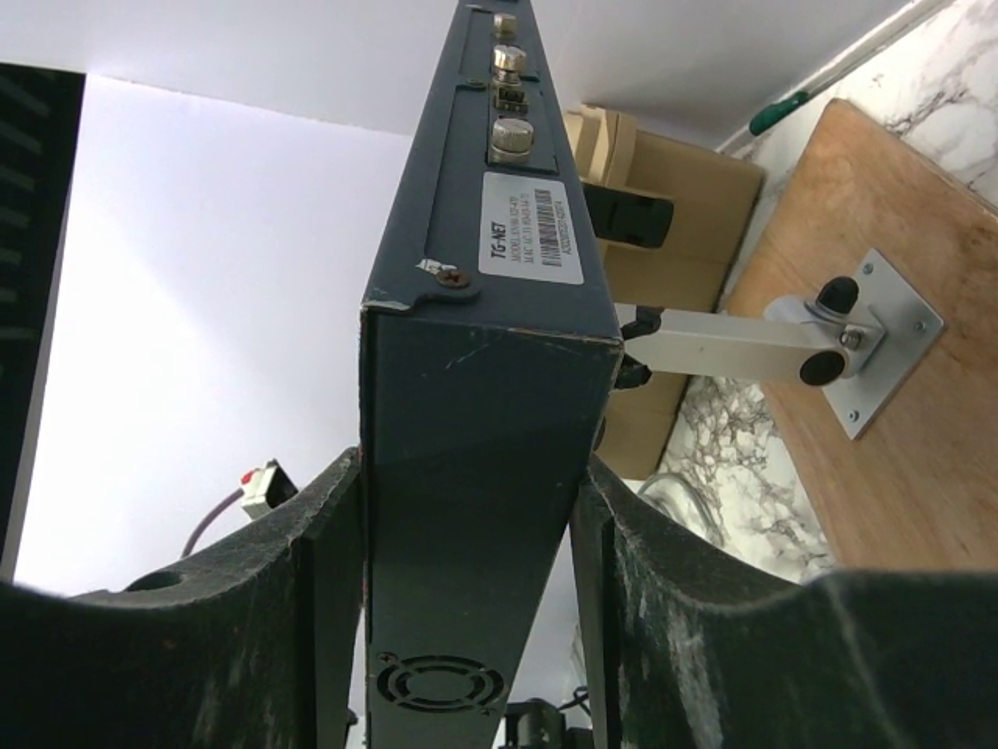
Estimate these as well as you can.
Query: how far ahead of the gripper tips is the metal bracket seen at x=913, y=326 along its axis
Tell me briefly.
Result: That'd be 18.9cm.
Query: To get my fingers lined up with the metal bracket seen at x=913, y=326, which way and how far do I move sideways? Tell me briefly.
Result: Roughly 26.5cm right for the metal bracket seen at x=913, y=326.
